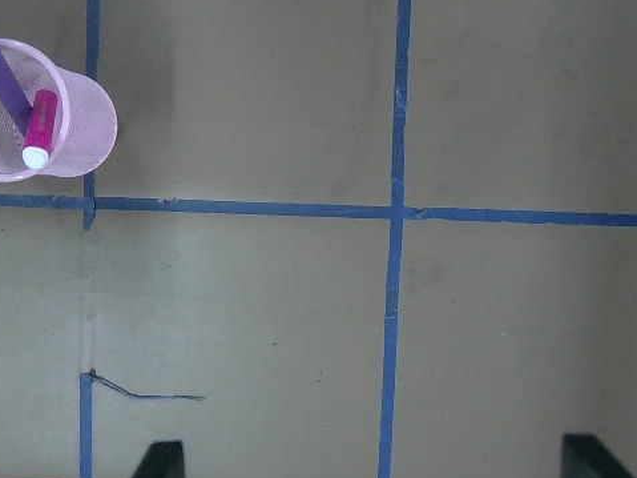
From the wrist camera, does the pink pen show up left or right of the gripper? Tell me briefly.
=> Easy: left.
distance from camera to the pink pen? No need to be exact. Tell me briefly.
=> About 399 mm from the camera.
